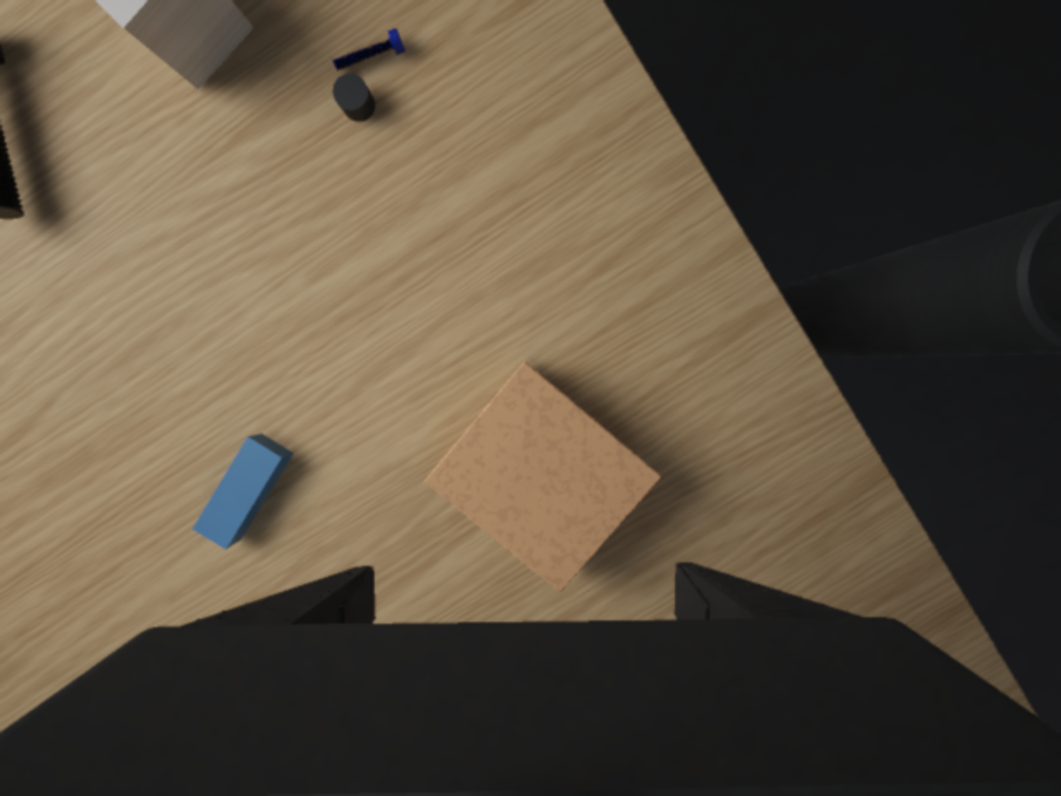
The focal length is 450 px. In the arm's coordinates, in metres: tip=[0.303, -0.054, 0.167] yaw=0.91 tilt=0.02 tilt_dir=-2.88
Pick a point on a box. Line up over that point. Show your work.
Box: pixel (542, 476)
Where the gripper would land: (528, 482)
Error right in the picture ≈ 0.008 m
Error up in the picture ≈ 0.004 m
Picture right, in the arm's axes = (cos(yaw), sin(yaw)) = (cos(0.91), sin(0.91)) = (0.614, 0.790)
Picture up, in the arm's axes = (-sin(yaw), cos(yaw)) = (-0.790, 0.614)
Move = error right × picture right + error up × picture up = 0.008 × (0.614, 0.790) + 0.004 × (-0.790, 0.614) = (0.002, 0.009) m
Goal = tip + move = (0.303, -0.054) + (0.002, 0.009) = (0.305, -0.045) m
Length of the move = √(0.002² + 0.009²) = 0.009 m
Lined up before the move (within 0.02 m)? 0.009 < 0.02, so yes
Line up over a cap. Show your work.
Cap: pixel (353, 97)
Where the gripper would land: (528, 482)
Error right in the picture ≈ -0.097 m
Error up in the picture ≈ 0.212 m
Picture right, in the arm's axes = (cos(yaw), sin(yaw)) = (cos(0.91), sin(0.91)) = (0.614, 0.790)
Picture up, in the arm's axes = (-sin(yaw), cos(yaw)) = (-0.790, 0.614)
Move = error right × picture right + error up × picture up = -0.097 × (0.614, 0.790) + 0.212 × (-0.790, 0.614) = (-0.227, 0.054) m
Goal = tip + move = (0.303, -0.054) + (-0.227, 0.054) = (0.076, 0.000) m
Length of the move = √((-0.227)² + 0.054²) = 0.233 m
Lined up before the move (within 0.02 m)? 0.233 ≥ 0.02, so no
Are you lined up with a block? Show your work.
Block: pixel (242, 490)
Where the gripper would land: (528, 482)
Error right in the picture ≈ -0.169 m
Error up in the picture ≈ -0.010 m
Picture right, in the arm's axes = (cos(yaw), sin(yaw)) = (cos(0.91), sin(0.91)) = (0.614, 0.790)
Picture up, in the arm's axes = (-sin(yaw), cos(yaw)) = (-0.790, 0.614)
Move = error right × picture right + error up × picture up = -0.169 × (0.614, 0.790) + (-0.010) × (-0.790, 0.614) = (-0.096, -0.140) m
Goal = tip + move = (0.303, -0.054) + (-0.096, -0.140) = (0.207, -0.194) m
Length of the move = √((-0.096)² + (-0.140)²) = 0.170 m
Lined up (within 0.02 m)? 0.170 ≥ 0.02, so no
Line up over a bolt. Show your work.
Bolt: pixel (372, 50)
Where the gripper would land: (528, 482)
Error right in the picture ≈ -0.087 m
Error up in the picture ≈ 0.240 m
Picture right, in the arm's axes = (cos(yaw), sin(yaw)) = (cos(0.91), sin(0.91)) = (0.614, 0.790)
Picture up, in the arm's axes = (-sin(yaw), cos(yaw)) = (-0.790, 0.614)
Move = error right × picture right + error up × picture up = -0.087 × (0.614, 0.790) + 0.240 × (-0.790, 0.614) = (-0.243, 0.079) m
Goal = tip + move = (0.303, -0.054) + (-0.243, 0.079) = (0.060, 0.025) m
Length of the move = √((-0.243)² + 0.079²) = 0.256 m
Lined up before the move (within 0.02 m)? 0.256 ≥ 0.02, so no
